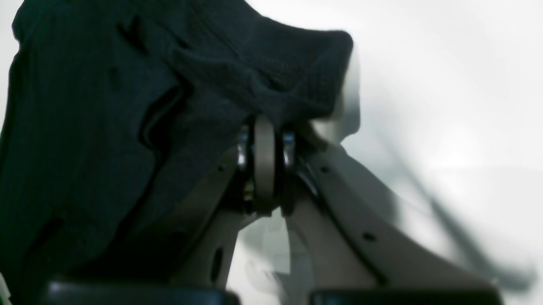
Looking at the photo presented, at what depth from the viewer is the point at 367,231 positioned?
0.059m

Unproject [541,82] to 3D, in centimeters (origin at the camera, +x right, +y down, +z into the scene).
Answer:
(12.4, -3.2, 10.4)

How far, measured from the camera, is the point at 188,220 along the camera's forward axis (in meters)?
0.062

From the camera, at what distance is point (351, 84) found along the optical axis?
5.22 inches

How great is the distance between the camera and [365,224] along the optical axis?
2.40 inches

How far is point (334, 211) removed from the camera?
0.065 m

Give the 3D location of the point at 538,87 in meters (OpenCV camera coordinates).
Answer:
(0.123, -0.031, 0.105)

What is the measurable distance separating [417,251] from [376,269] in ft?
0.041

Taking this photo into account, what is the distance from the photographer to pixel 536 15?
0.105 m

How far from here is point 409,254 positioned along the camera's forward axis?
0.053m

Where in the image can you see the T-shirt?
[127,126]

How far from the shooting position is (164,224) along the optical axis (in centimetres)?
6.1
